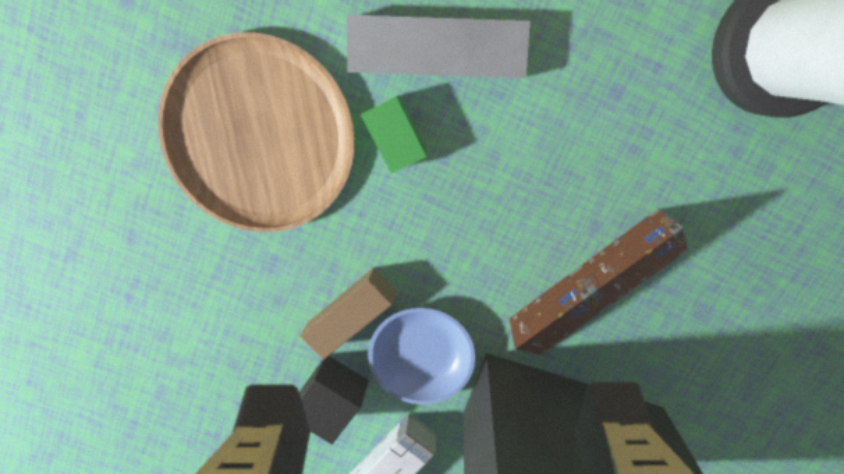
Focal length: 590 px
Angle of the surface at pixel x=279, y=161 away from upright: 90°
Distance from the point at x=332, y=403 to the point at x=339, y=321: 6.2 centimetres
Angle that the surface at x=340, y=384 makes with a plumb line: 0°
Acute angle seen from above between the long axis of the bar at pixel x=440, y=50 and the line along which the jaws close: 2°
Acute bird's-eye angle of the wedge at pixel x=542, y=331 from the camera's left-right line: 41°
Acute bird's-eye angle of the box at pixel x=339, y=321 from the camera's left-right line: 41°
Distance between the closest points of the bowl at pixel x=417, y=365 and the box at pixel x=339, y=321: 0.8 centimetres
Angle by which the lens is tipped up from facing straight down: 16°
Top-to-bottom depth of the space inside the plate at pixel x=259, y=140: 0.8 centimetres
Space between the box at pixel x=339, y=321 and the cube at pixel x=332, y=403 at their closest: 0.9 centimetres
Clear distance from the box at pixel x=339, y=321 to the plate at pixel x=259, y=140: 5.6 centimetres
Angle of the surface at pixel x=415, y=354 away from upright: 90°
